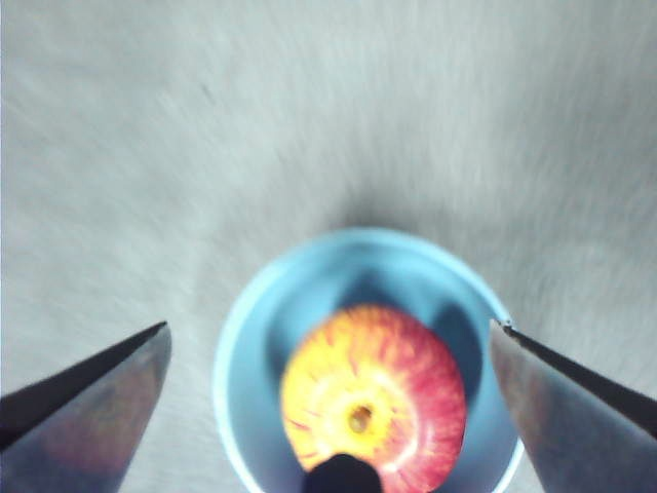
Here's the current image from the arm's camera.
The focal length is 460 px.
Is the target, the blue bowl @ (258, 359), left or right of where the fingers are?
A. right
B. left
B. left
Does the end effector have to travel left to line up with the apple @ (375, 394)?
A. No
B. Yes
A. No
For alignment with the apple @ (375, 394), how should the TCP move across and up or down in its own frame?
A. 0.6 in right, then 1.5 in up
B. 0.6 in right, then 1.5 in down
B. 0.6 in right, then 1.5 in down
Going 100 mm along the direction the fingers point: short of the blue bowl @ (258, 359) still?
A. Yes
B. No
B. No
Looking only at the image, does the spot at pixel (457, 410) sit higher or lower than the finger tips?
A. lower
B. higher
A. lower
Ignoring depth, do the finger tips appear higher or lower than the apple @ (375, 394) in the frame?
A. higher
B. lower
A. higher
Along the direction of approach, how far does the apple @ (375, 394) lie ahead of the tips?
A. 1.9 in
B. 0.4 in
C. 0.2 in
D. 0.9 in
D. 0.9 in
